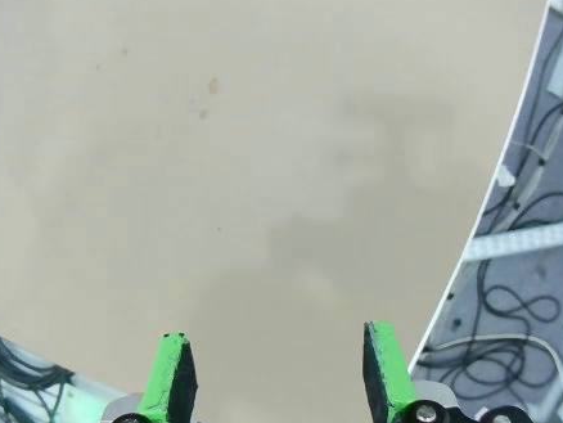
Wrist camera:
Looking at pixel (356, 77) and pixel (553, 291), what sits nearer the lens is pixel (356, 77).
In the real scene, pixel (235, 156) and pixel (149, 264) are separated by 114 millimetres, point to point.
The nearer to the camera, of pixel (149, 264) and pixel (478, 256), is pixel (149, 264).
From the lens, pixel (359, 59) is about 329 millimetres away.
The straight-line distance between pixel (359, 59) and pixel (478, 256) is 1086 millimetres.
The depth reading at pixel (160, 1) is 332 millimetres.
